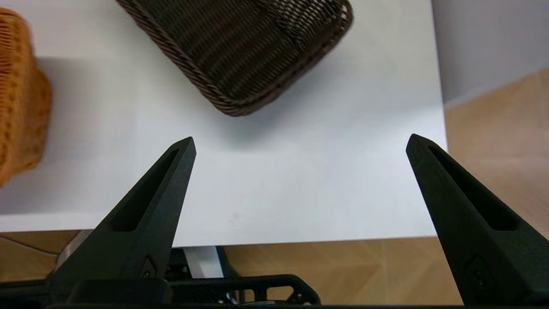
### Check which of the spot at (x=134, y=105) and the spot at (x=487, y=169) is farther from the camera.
spot at (x=487, y=169)

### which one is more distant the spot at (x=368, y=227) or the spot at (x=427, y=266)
spot at (x=427, y=266)

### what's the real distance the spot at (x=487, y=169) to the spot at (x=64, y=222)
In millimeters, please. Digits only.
1594

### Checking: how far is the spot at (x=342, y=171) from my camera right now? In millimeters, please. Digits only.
416

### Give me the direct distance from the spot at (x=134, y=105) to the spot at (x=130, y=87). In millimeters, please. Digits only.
29

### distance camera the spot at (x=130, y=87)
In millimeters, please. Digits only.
411

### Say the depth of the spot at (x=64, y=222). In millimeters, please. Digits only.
376

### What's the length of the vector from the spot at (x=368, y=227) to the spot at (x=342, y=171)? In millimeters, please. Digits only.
90

